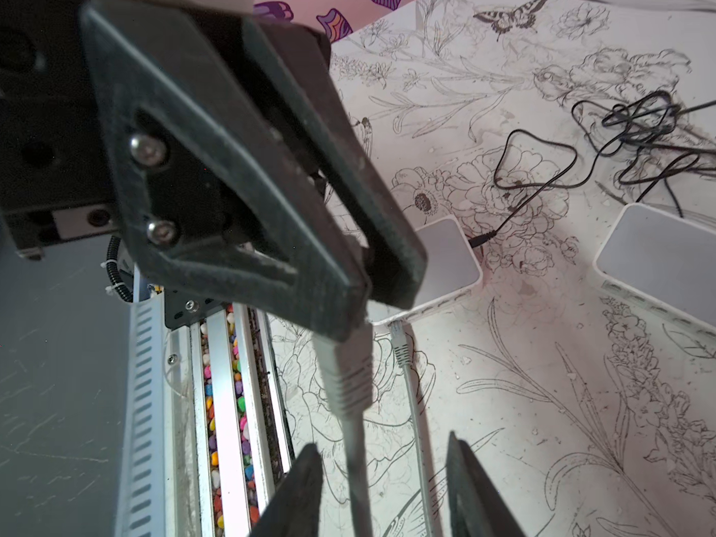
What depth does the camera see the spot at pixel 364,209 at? I'd estimate 7.5 cm.
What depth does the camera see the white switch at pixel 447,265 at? I'd estimate 28.4 cm.
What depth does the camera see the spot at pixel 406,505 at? I'd estimate 24.0 cm.
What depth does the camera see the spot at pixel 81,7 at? I'd estimate 7.6 cm.
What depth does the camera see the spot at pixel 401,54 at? I'd estimate 45.9 cm.
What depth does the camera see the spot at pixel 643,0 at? I'd estimate 37.0 cm.
